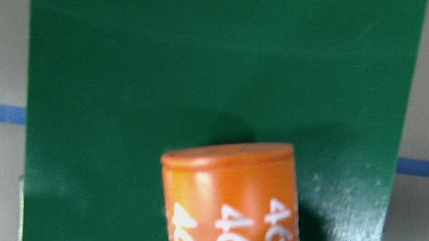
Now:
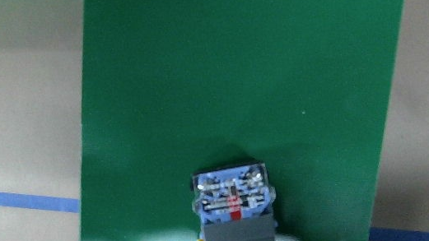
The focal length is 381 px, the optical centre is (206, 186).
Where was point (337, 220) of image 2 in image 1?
[367, 110]
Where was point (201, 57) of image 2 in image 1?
out of view
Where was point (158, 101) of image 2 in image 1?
out of view
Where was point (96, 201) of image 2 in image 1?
[51, 72]
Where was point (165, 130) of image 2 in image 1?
out of view
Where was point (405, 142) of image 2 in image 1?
[424, 55]
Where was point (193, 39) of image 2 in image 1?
out of view
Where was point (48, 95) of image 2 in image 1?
out of view
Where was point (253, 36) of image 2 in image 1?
out of view
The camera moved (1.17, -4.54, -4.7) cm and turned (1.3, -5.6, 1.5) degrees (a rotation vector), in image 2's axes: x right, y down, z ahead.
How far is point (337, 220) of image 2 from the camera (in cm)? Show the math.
Match in image 1: (367, 110)
Lens distortion: small
Corrected for the turn = (367, 110) rotated by (-1.3, 5.6, -1.5) degrees = (410, 111)
Shift in y = 111 - 220 = -109 px
Pixels from centre = 111 - 186 = -75 px
Depth = (focal length * move down - pixels from centre * move ahead) / shift = (381 * (-4.54) - (-75) * (-4.7)) / (-109) = (-1729.74 - 352.5) / (-109) = -2082.24 / (-109) = 19.1 cm
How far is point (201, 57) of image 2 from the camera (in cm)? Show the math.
Match in image 1: out of view, so can't triangulate
Depth ≈ 18.2 cm
